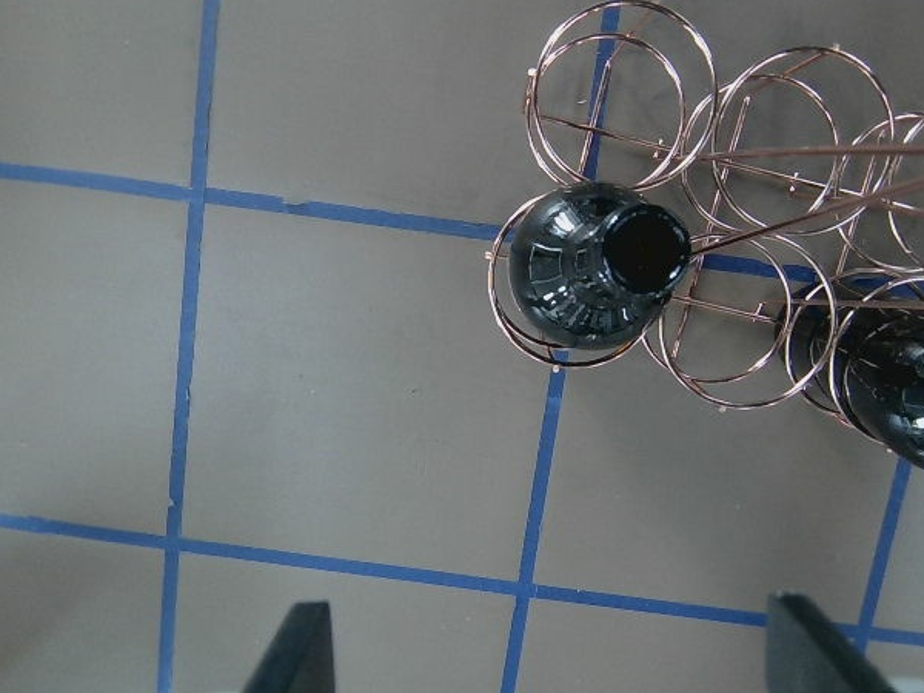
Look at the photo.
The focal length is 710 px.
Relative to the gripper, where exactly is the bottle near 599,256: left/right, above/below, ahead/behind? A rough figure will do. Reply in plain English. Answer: You'd move 0.02 m right, 0.08 m up and 0.05 m forward.
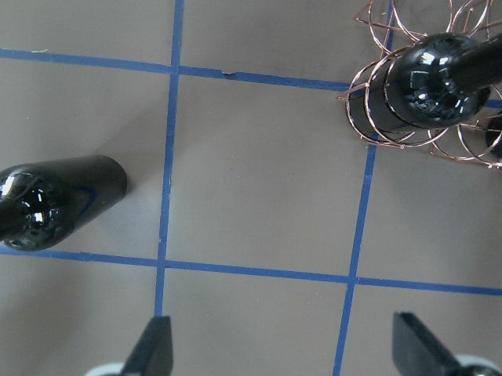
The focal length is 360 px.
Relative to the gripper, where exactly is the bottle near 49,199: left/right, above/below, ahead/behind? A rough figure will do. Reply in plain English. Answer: You'd move 0.17 m left, 0.04 m up and 0.13 m forward.
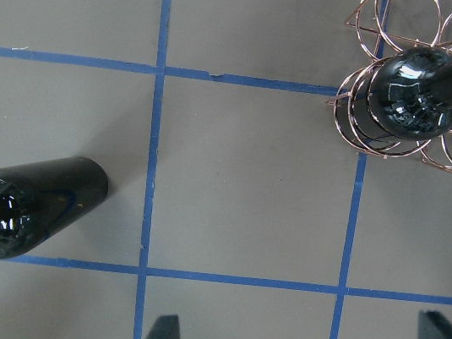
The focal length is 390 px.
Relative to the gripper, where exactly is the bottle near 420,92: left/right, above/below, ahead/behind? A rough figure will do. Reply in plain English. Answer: You'd move 0.09 m right, 0.11 m up and 0.12 m forward.
